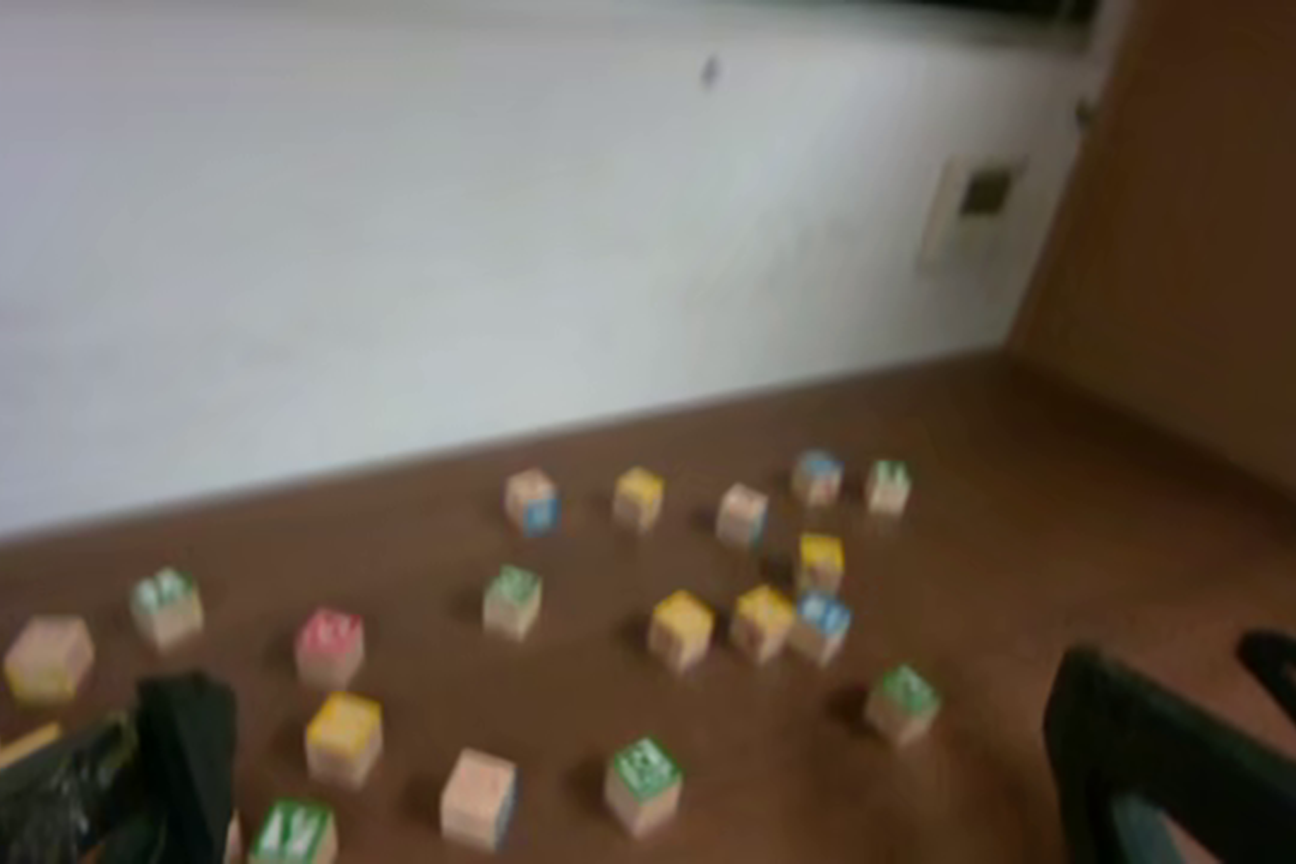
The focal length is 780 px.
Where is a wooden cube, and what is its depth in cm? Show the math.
Pixel: (483, 778)
Edge pixels: (444, 789), (513, 811)
Span in the image = √((513 - 444)² + (811 - 789)²) = 72 px
Actual span ≈ 3.8 cm
Distance from the camera = focal length · actual span / span in the image = 780 · 3.8 / 72 = 41.2 cm
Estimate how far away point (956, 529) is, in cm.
70.7
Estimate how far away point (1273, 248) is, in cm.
83.3
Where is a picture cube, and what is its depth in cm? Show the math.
Pixel: (51, 651)
Edge pixels: (49, 618), (49, 704)
Span in the image = 704 - 618 = 86 px
Actual span ≈ 5.1 cm
Distance from the camera = focal length · actual span / span in the image = 780 · 5.1 / 86 = 46.3 cm
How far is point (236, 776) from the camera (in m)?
0.431
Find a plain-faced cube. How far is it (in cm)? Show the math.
Pixel: (906, 699)
Edge pixels: (877, 684), (928, 729)
Span in the image = √((928 - 877)² + (729 - 684)²) = 68 px
Actual span ≈ 4.4 cm
Distance from the camera = focal length · actual span / span in the image = 780 · 4.4 / 68 = 50.5 cm
